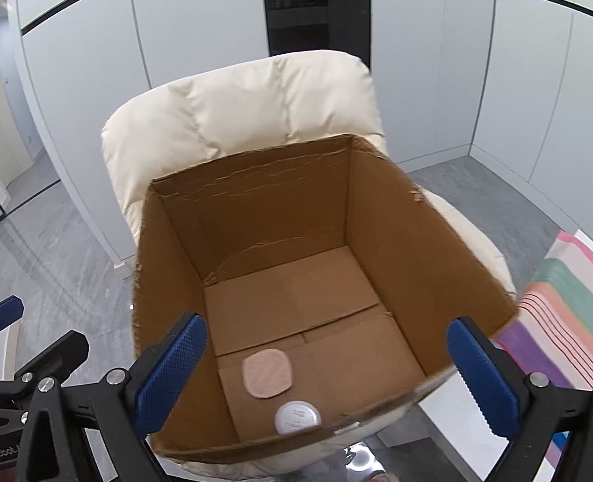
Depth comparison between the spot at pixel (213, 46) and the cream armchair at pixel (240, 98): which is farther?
the spot at pixel (213, 46)
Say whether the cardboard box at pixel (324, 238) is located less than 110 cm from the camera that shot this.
yep
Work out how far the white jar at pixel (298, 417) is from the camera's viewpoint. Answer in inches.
11.8 in
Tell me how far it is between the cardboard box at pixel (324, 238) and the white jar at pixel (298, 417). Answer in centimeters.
28.3 cm
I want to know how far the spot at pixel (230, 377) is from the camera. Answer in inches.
13.9 in
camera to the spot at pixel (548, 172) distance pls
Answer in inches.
36.9 in
